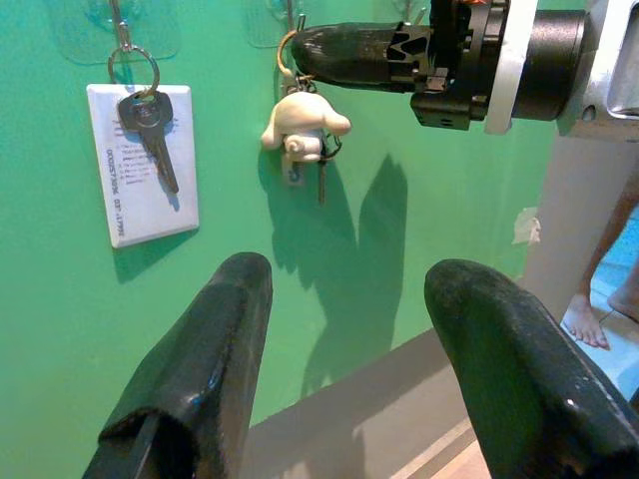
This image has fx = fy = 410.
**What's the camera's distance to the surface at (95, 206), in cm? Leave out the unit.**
21.5

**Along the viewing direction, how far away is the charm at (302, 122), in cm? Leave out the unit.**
22.3

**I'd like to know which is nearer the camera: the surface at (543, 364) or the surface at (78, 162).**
surface at (543, 364)

